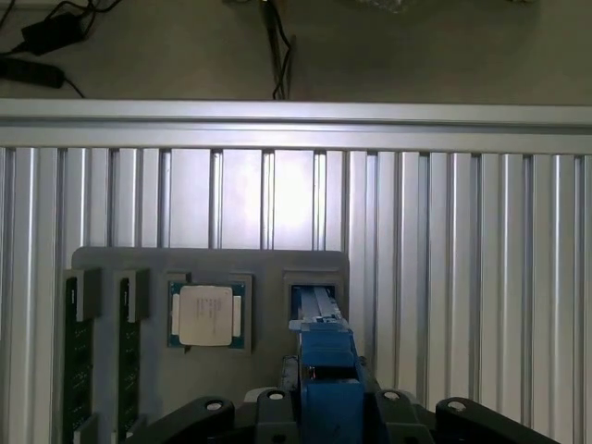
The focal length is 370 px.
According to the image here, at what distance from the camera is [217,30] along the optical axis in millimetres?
1127

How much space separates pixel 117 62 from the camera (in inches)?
44.00

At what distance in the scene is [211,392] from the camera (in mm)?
265

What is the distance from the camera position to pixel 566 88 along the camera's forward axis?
1132mm

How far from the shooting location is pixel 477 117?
0.908ft

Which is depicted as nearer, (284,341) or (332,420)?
(332,420)

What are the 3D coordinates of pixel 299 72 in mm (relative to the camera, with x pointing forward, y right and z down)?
(1124, 12, -476)

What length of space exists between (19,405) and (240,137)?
10.35 inches

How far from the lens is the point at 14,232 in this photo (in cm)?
27.6

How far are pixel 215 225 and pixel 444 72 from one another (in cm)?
111.1

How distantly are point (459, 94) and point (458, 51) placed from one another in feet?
0.463

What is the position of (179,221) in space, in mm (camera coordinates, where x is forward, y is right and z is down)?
(276, -87, -4)

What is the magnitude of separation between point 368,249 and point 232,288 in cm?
10.5

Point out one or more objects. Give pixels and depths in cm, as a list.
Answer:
- grey tray (269, 263): 26.6 cm
- upright disk (325, 351): 12.0 cm
- slatted table (462, 278): 27.5 cm

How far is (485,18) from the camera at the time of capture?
1142mm

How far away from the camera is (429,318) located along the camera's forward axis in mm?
273

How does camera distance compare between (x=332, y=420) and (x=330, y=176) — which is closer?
(x=332, y=420)

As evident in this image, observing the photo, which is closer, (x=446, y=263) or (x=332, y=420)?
(x=332, y=420)
